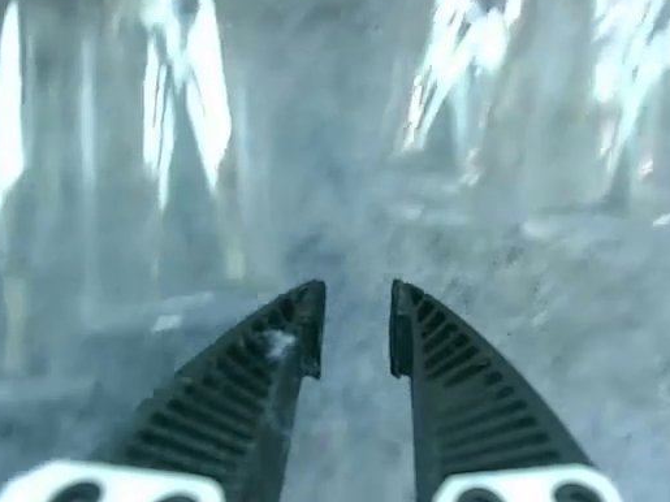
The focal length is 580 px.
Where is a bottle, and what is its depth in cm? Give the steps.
Pixel: (169, 158)
Endpoints: (81, 102), (243, 95)
Size in pixels = √((243 - 81)² + (102 - 95)²) = 162 px
True size ≈ 4.1 cm
Depth = focal length · true size / size in pixels = 580 · 4.1 / 162 = 14.7 cm
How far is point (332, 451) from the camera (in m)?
0.137
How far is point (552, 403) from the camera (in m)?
0.143
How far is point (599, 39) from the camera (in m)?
0.164
